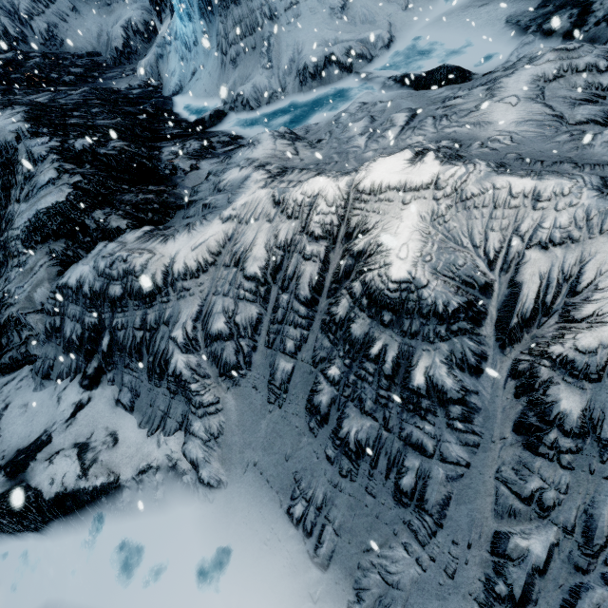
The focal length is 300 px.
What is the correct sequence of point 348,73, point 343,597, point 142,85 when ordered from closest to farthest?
point 343,597 → point 348,73 → point 142,85

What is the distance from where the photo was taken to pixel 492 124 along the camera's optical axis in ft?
13.7

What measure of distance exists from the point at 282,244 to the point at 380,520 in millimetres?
3094

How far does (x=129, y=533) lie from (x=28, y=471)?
5.83ft

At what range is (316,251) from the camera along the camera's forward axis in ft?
11.7

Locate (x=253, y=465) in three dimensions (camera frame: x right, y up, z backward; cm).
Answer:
(-61, -195, -366)

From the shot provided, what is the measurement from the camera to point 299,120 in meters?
8.09

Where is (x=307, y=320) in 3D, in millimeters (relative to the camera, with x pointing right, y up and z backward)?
(39, -196, -3578)

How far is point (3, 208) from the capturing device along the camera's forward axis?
684cm

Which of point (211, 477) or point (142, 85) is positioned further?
point (142, 85)

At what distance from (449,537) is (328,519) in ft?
3.79

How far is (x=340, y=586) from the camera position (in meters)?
2.88

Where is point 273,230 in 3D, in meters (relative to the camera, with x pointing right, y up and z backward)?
(-0.40, 0.96, -3.98)

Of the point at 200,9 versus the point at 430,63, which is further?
the point at 200,9

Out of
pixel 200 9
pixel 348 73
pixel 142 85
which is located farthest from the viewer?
pixel 142 85

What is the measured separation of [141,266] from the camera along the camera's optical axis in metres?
4.56

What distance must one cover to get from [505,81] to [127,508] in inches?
322

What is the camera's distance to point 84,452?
4.42 m

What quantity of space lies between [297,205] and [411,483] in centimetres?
318

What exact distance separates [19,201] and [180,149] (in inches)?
138

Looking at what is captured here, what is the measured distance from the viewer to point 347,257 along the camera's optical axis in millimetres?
3297

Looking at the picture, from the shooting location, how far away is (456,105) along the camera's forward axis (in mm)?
5004

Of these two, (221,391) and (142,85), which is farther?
(142,85)
